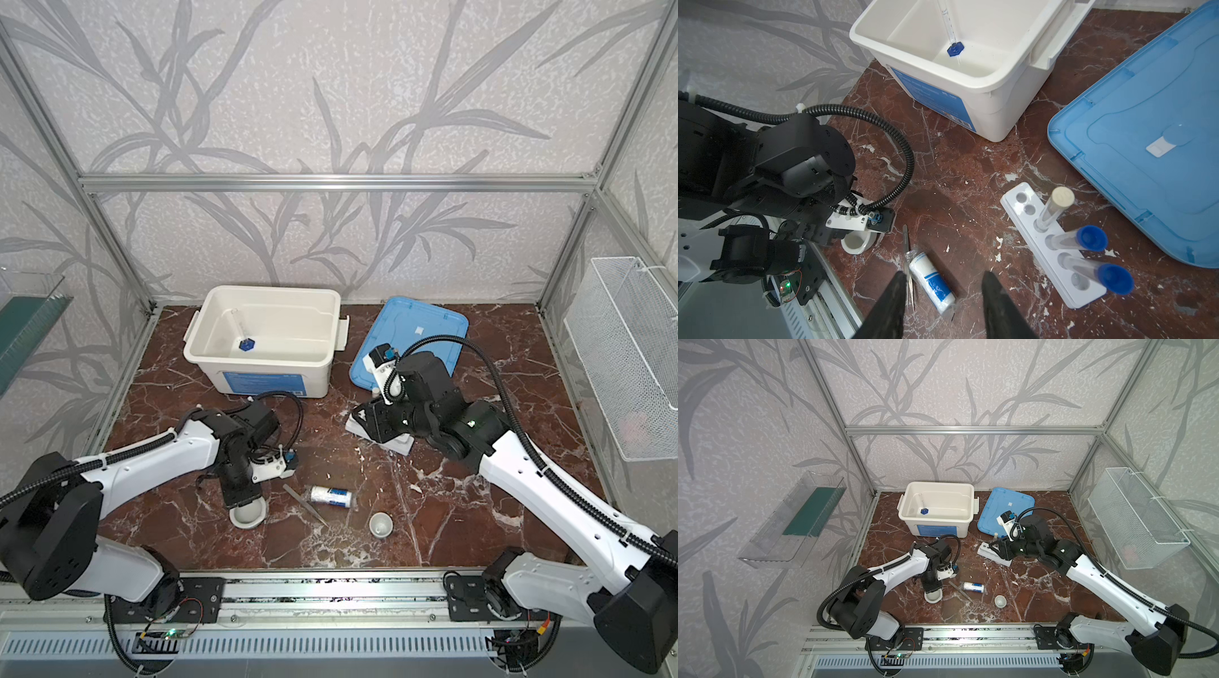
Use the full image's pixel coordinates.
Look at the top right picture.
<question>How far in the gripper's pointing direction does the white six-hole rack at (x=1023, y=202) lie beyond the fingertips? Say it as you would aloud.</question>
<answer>Six inches</answer>
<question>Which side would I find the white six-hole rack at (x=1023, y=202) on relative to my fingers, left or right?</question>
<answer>Right</answer>
